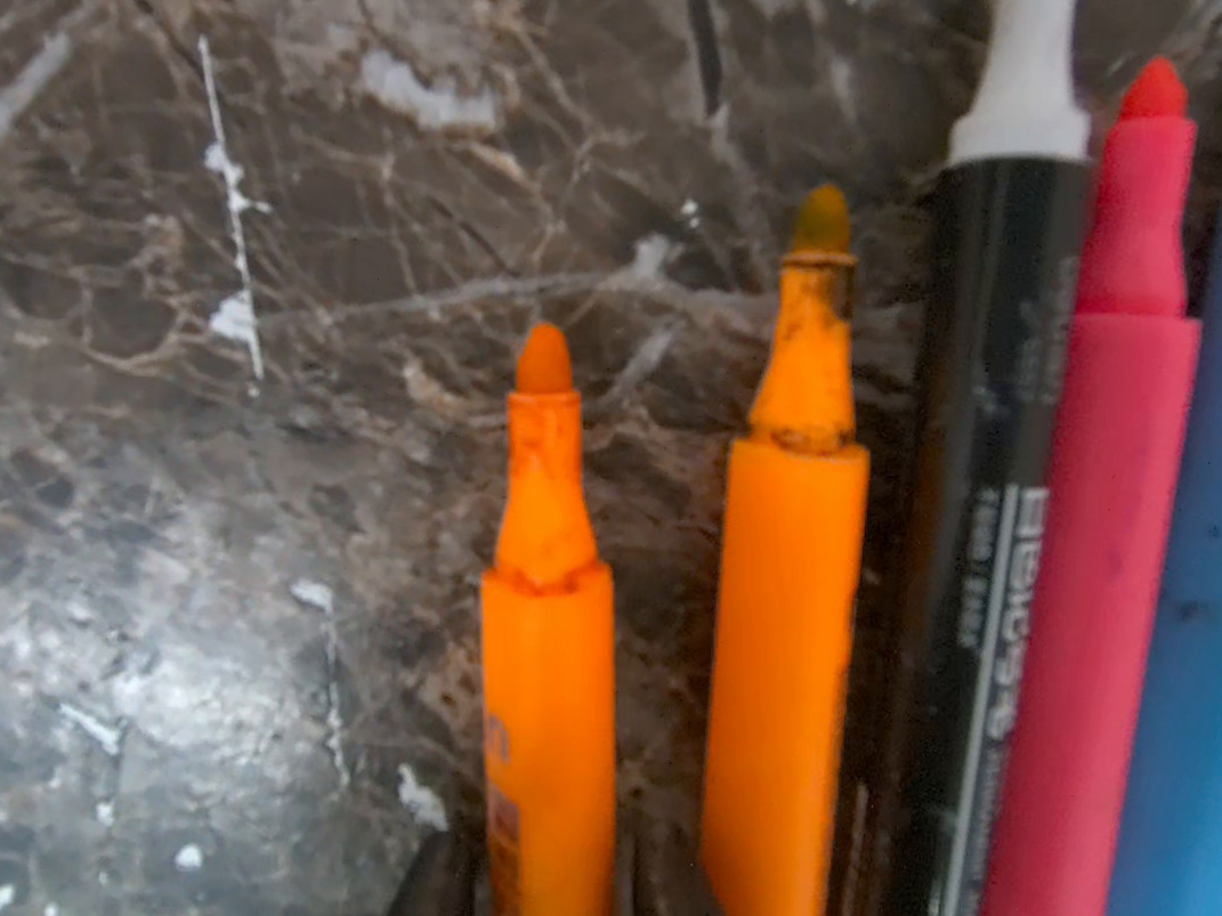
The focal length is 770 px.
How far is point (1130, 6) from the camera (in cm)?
8.9
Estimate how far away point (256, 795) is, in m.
0.097
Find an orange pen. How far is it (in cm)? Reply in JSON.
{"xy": [543, 592], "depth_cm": 7.7}
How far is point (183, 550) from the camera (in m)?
0.092
